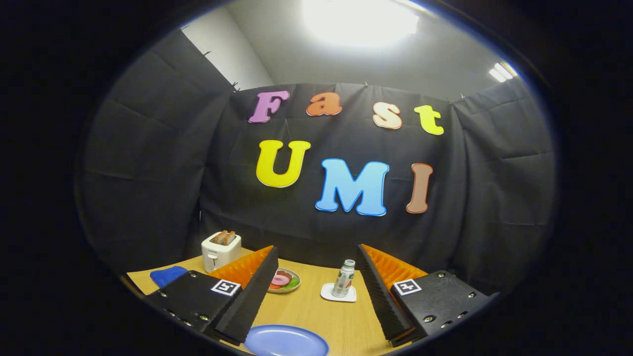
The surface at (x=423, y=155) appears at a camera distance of 809 mm.
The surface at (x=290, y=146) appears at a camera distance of 975 mm.
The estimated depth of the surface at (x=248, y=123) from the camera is 1094 mm.
